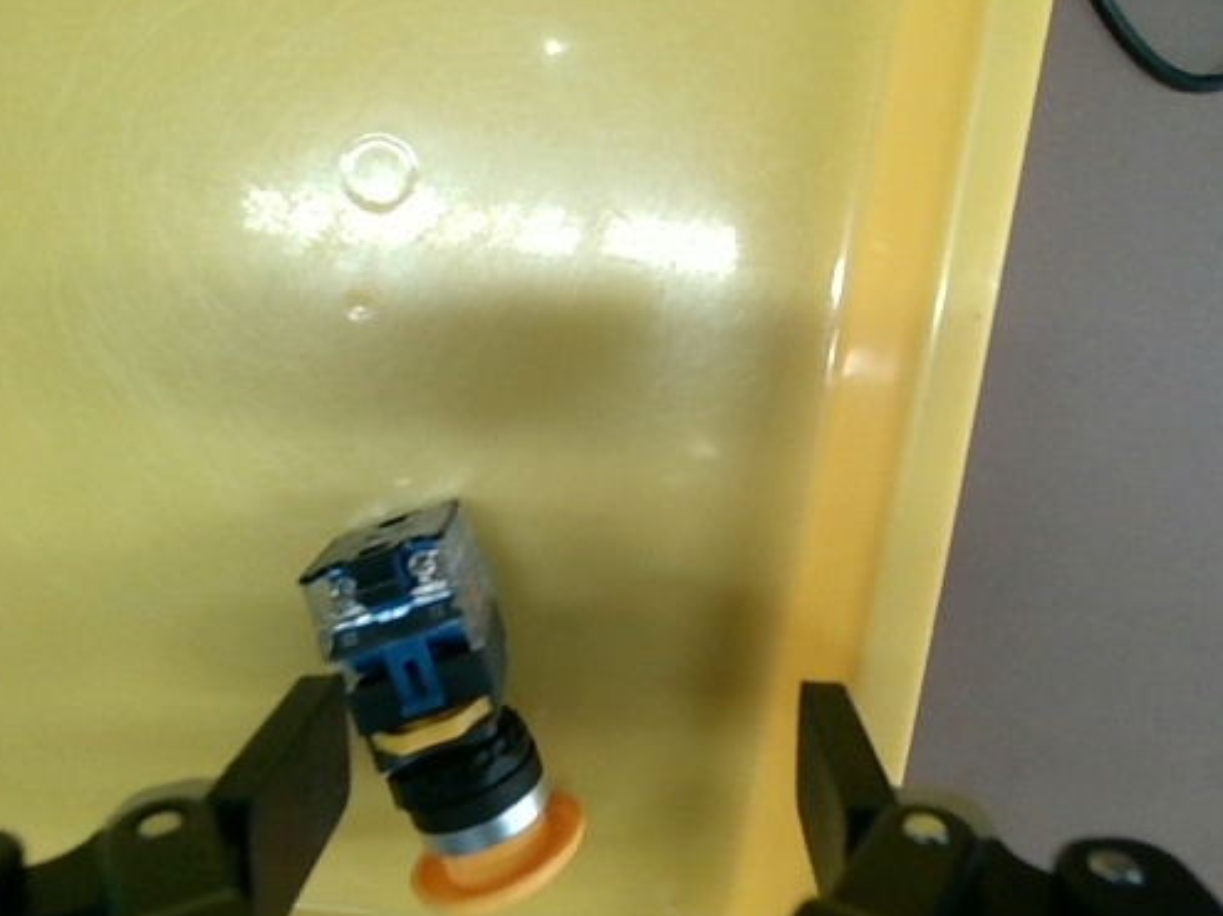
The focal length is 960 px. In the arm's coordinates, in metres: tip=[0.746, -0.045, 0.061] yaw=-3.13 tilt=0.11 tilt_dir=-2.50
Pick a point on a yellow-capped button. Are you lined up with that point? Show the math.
Yellow-capped button: pixel (427, 704)
Spot straight below the gripper: (570, 616)
Offset right in the image ≈ -0.028 m
Offset up in the image ≈ -0.006 m
Image right, in the arm's axes = (cos(yaw), sin(yaw)) = (cos(-3.13), sin(-3.13)) = (-1.000, -0.012)
Image up, in the arm's axes = (-sin(yaw), cos(yaw)) = (0.012, -1.000)
Move = offset right · image right + offset up · image up = -0.028 · (-1.000, -0.012) + (-0.006) · (0.012, -1.000) = (0.028, 0.006) m
Goal = tip + move = (0.746, -0.045) + (0.028, 0.006) = (0.774, -0.039) m
Length of the move = √(0.028² + 0.006²) = 0.029 m
Lined up (within 0.02 m)? 0.029 ≥ 0.02, so no
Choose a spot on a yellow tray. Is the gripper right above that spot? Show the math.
Yellow tray: pixel (590, 147)
Spot straight below the gripper: (570, 616)
Offset right in the image ≈ 0.006 m
Offset up in the image ≈ 0.107 m
Image right, in the arm's axes = (cos(yaw), sin(yaw)) = (cos(-3.13), sin(-3.13)) = (-1.000, -0.012)
Image up, in the arm's axes = (-sin(yaw), cos(yaw)) = (0.012, -1.000)
Move = offset right · image right + offset up · image up = 0.006 · (-1.000, -0.012) + 0.107 · (0.012, -1.000) = (-0.005, -0.107) m
Goal = tip + move = (0.746, -0.045) + (-0.005, -0.107) = (0.741, -0.152) m
Length of the move = √((-0.005)² + (-0.107)²) = 0.107 m
Lined up (within 0.02 m)? 0.107 ≥ 0.02, so no
